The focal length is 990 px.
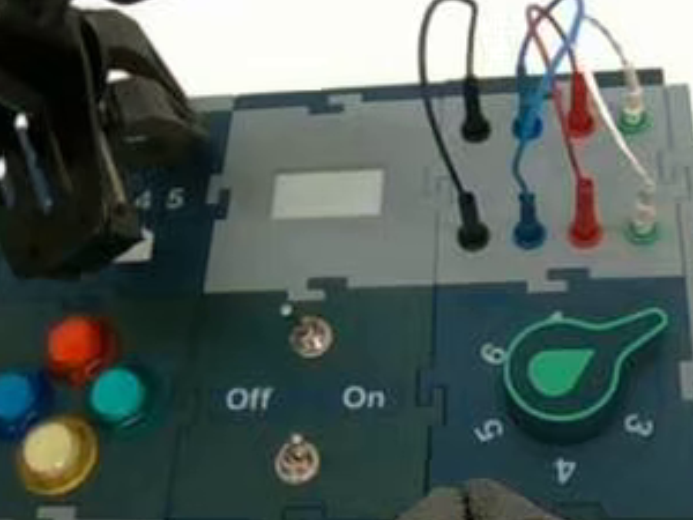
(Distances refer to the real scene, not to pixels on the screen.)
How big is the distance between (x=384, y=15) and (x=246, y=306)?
0.887 ft

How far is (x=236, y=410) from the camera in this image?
39.3 cm

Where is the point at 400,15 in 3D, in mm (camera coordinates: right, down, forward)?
(35, -149, 616)

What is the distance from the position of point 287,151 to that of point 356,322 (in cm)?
9.9

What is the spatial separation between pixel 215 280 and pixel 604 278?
0.16 m

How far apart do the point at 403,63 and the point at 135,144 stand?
0.23 m

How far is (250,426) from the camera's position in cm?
38.8

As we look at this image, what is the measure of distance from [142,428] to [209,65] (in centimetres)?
29.3

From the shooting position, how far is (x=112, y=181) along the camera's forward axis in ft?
1.16

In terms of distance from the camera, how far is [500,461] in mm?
360

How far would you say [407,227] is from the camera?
42.5 cm

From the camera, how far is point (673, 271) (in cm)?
38.7

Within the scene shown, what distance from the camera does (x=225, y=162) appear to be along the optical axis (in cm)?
46.4

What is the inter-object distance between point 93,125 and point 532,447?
0.19m

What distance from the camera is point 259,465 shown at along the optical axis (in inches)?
14.91

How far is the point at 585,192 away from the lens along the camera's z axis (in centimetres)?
37.8

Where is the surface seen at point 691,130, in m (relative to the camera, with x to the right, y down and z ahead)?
(0.150, -0.056, 0.422)

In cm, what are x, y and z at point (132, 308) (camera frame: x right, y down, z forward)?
(-9.1, 2.2, 43.0)
